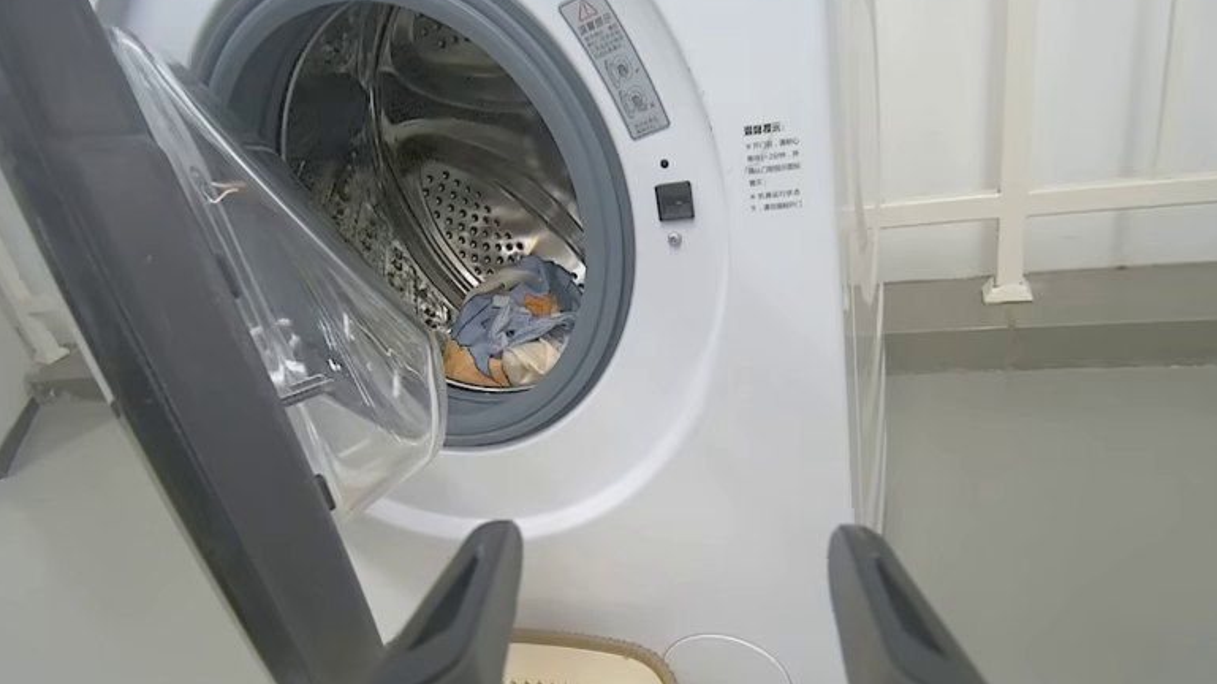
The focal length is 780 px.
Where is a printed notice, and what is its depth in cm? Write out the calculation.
Pixel: (774, 171)
Endpoints: (770, 122), (776, 209)
Span in pixels = √((776 − 770)² + (209 − 122)²) = 87 px
Real span ≈ 4.4 cm
Depth = focal length × real span / span in pixels = 780 × 4.4 / 87 = 39.4 cm
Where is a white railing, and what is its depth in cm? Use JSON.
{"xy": [1084, 200], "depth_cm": 110.9}
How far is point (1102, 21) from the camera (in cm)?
101.2
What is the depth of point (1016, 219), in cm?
111.9
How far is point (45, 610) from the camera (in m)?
1.008
